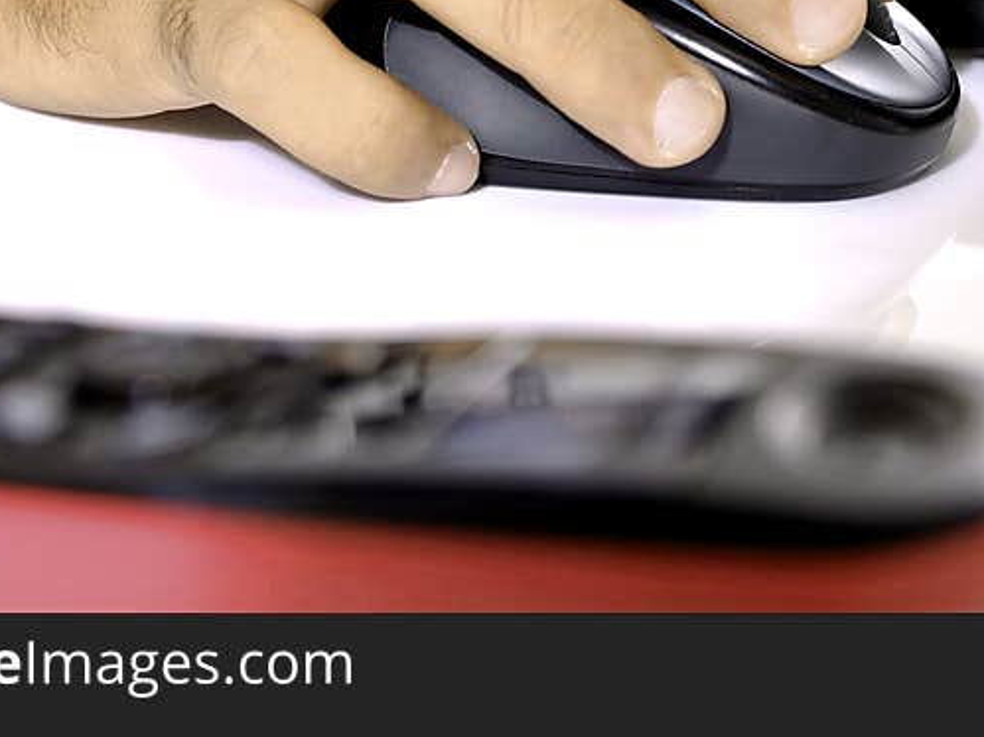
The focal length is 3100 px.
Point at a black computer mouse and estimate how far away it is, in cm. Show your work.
Position in the image: (764, 95)
Opposite edges: (338, 30), (953, 125)
Apparent span = √((953 - 338)² + (125 - 30)²) = 622 px
Actual span ≈ 9.8 cm
Depth = focal length · actual span / apparent span = 3100 · 9.8 / 622 = 48.8 cm
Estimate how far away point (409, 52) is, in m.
0.501
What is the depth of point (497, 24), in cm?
48.0
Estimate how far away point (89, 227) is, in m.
0.484
